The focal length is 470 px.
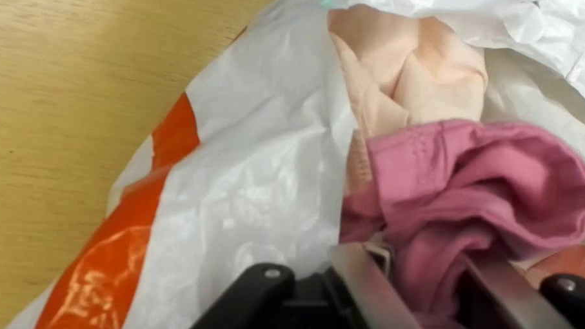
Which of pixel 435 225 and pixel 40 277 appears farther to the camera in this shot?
pixel 40 277

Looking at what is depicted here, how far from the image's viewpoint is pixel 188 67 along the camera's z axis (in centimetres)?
29.4

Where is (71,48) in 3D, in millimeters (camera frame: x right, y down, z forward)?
(-123, -65, 277)

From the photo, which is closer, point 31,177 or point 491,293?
point 491,293

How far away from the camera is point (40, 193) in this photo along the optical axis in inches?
10.44

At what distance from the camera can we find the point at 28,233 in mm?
262

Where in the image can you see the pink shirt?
(469, 200)

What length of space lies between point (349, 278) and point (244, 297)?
0.97 inches

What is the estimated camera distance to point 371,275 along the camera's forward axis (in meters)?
0.11

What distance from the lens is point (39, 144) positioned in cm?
26.8

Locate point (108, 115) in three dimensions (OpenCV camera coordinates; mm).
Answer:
(-104, -28, 279)

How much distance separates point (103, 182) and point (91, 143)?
2.3 centimetres

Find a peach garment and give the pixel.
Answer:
[428, 71]

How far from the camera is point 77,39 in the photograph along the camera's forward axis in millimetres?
279

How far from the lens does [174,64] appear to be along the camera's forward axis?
292 mm

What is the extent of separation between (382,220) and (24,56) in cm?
22.9

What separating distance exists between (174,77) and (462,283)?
22.2cm

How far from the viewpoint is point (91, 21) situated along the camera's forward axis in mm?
282

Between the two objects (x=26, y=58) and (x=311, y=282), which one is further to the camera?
(x=26, y=58)
